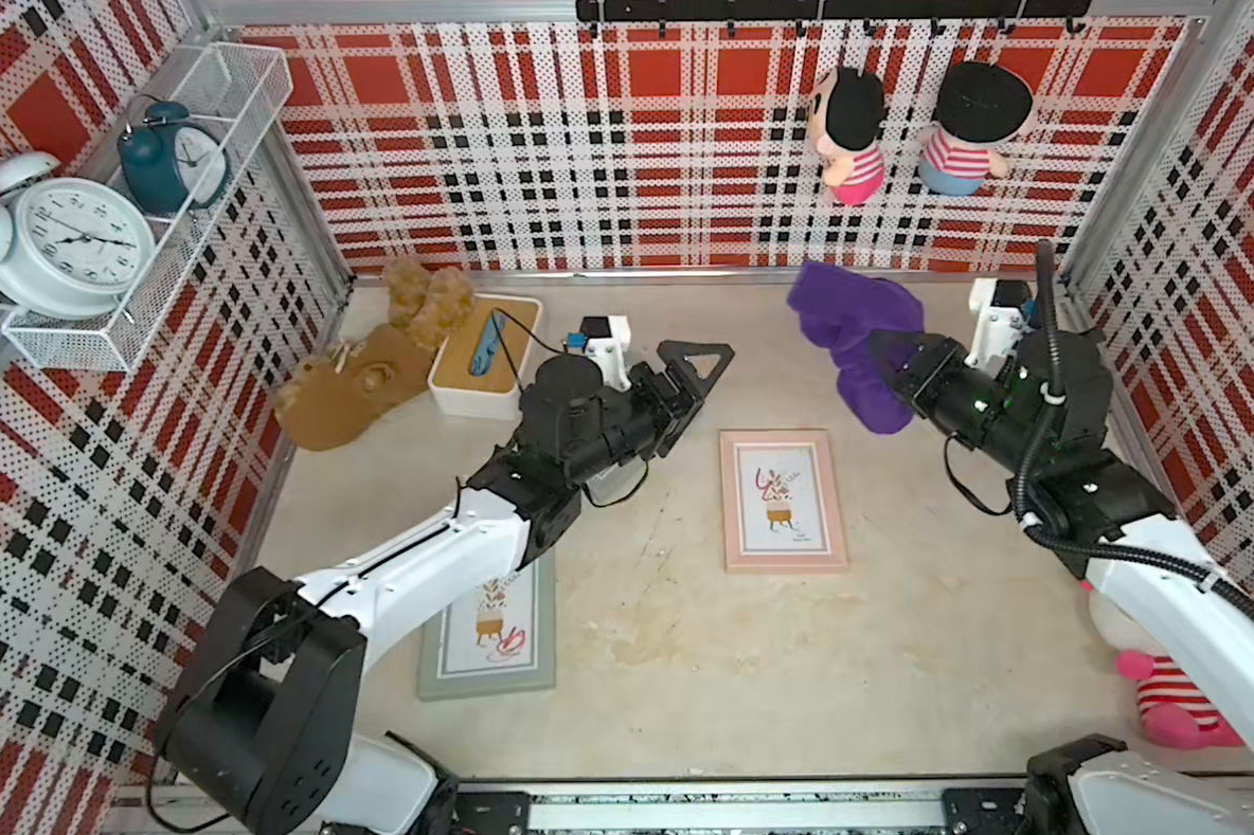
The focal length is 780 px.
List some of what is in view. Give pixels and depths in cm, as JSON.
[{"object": "brown plush toy", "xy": [340, 393], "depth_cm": 98.2}, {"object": "doll pink striped shirt", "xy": [845, 105], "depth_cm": 96.9}, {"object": "doll blue pants", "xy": [936, 180], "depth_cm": 102.5}]
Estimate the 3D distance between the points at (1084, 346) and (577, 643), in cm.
61.2
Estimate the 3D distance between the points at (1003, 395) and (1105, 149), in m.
0.68
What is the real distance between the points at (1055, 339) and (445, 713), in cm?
71.6
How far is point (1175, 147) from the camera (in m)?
1.04
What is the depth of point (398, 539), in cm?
53.9
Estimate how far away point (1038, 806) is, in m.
0.67
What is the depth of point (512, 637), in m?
0.87
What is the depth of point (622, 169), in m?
1.14
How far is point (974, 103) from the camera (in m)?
0.95
